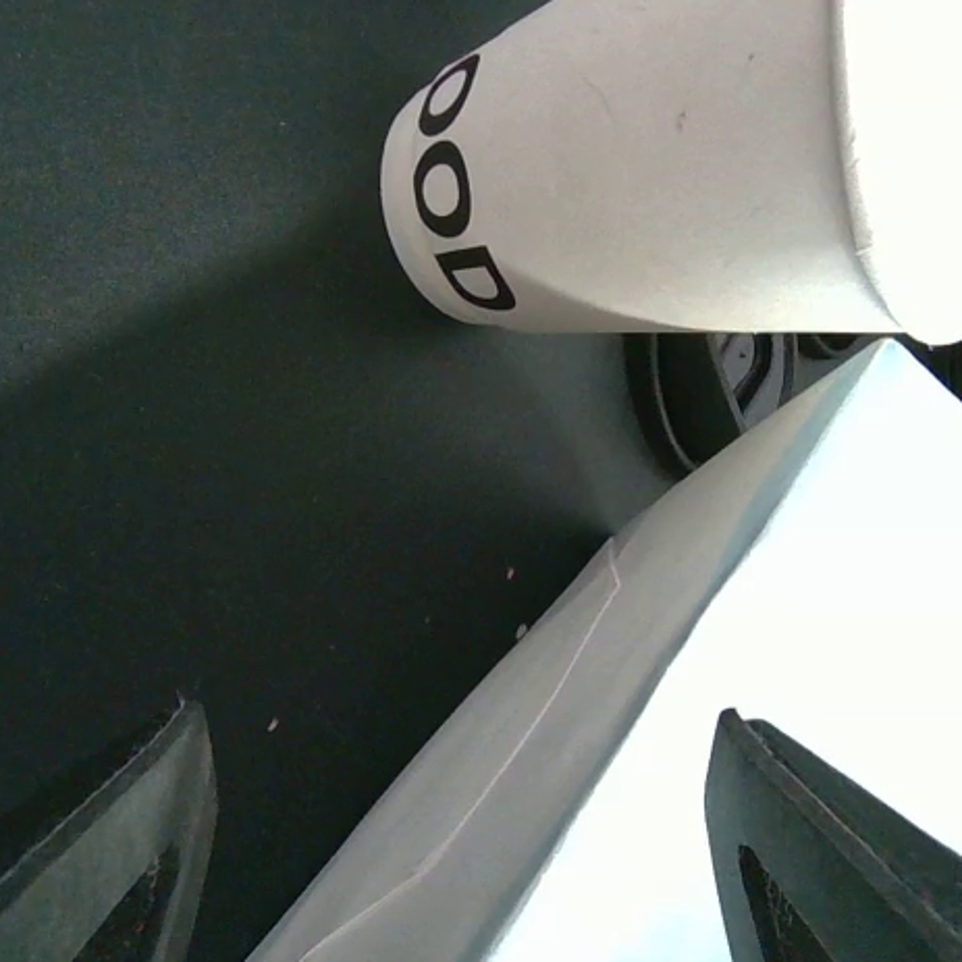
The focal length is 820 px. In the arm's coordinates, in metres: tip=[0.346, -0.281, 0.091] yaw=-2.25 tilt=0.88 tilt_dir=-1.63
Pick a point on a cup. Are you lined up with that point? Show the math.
Cup: pixel (697, 152)
Going straight down, the gripper lands at: (158, 657)
Gap right in the picture ≈ 0.044 m
Gap up in the picture ≈ 0.083 m
Picture right, in the arm's axes = (cos(yaw), sin(yaw)) = (cos(-2.25), sin(-2.25)) = (-0.628, -0.778)
Picture up, in the arm's axes = (-sin(yaw), cos(yaw)) = (0.778, -0.628)
Move = gap right × picture right + gap up × picture up = 0.044 × (-0.628, -0.778) + 0.083 × (0.778, -0.628) = (0.037, -0.086) m
Target = tip + move = (0.346, -0.281) + (0.037, -0.086) = (0.383, -0.367) m
Length of the move = √(0.037² + (-0.086)²) = 0.094 m
Lined up (within 0.02 m)? 0.094 ≥ 0.02, so no
